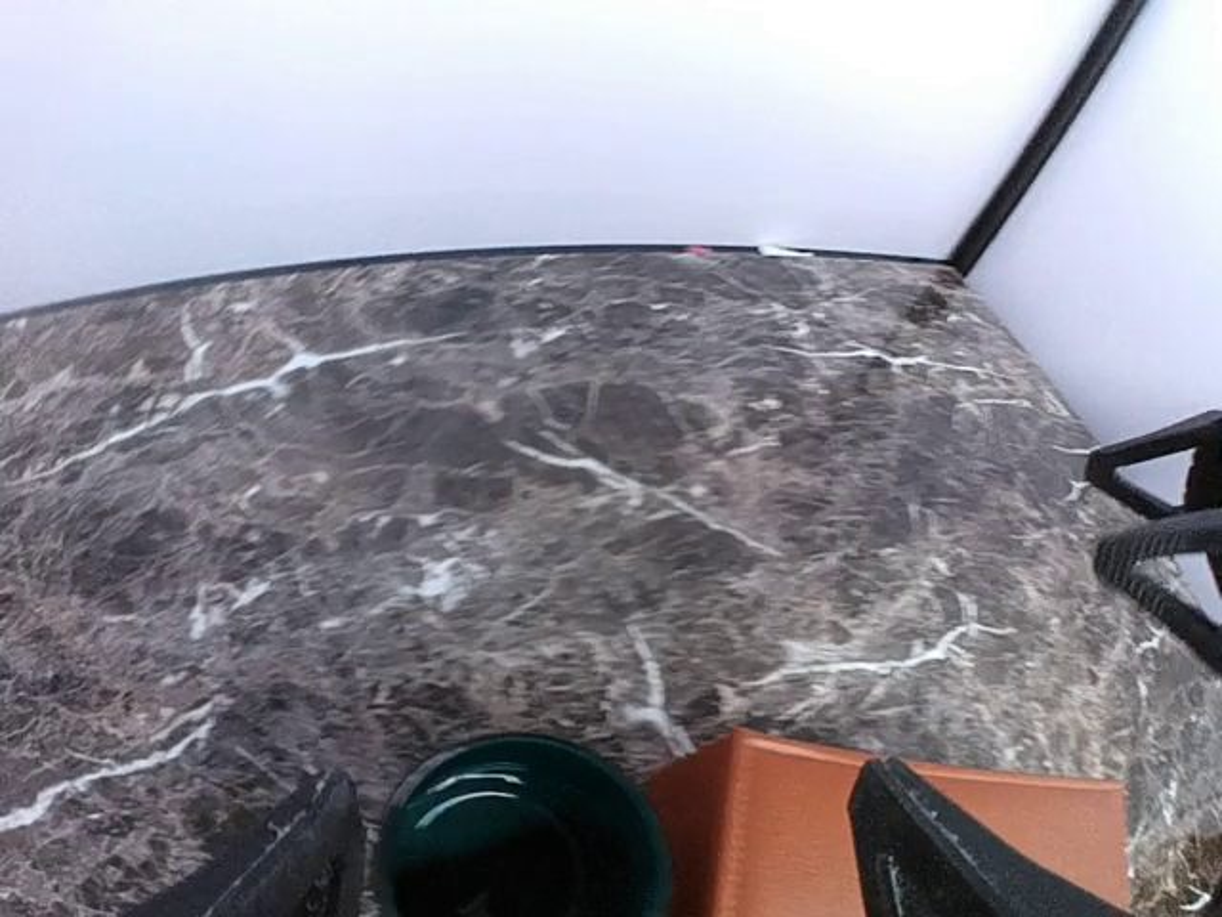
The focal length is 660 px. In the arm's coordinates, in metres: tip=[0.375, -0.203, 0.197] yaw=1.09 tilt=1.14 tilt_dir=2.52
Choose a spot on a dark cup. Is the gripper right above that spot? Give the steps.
Dark cup: pixel (516, 826)
Spot straight below the gripper: (484, 874)
Gap right in the image: about 0.011 m
Gap up in the image: about 0.022 m
Image right, in the arm's axes = (cos(yaw), sin(yaw)) = (cos(1.09), sin(1.09)) = (0.462, 0.887)
Image up, in the arm's axes = (-sin(yaw), cos(yaw)) = (-0.887, 0.462)
Move = gap right * image right + gap up * image up = 0.011 * (0.462, 0.887) + 0.022 * (-0.887, 0.462) = (-0.014, 0.020) m
Target = tip + move = (0.375, -0.203) + (-0.014, 0.020) = (0.361, -0.183) m
Length of the move = sqrt((-0.014)^2 + 0.020^2) = 0.024 m
Lined up (within 0.02 m)? 0.024 >= 0.02, so no
